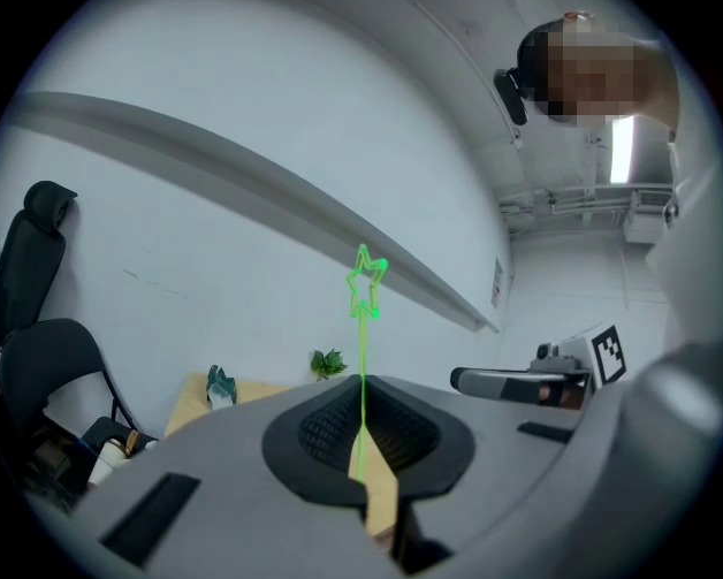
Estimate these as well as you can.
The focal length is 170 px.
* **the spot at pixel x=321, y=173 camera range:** 55cm
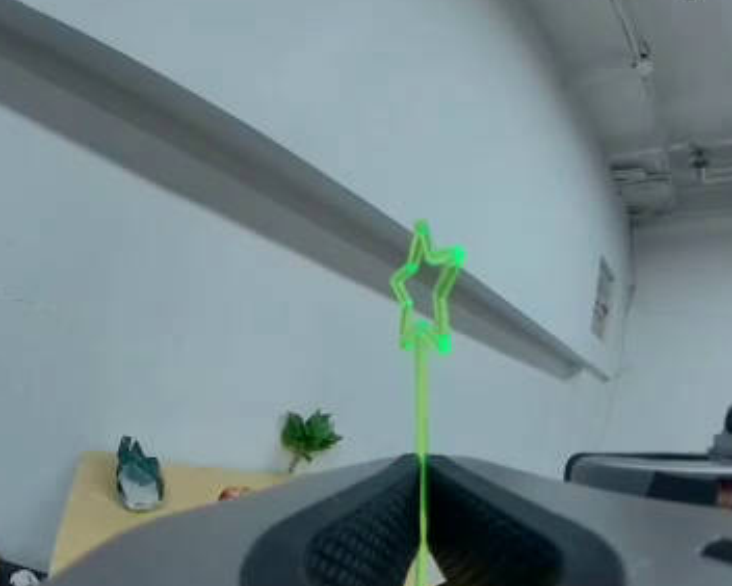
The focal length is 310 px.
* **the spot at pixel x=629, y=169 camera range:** 202cm
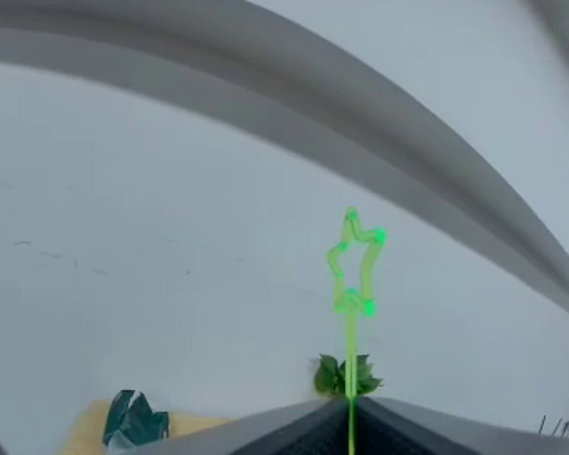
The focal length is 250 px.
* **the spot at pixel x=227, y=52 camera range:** 54cm
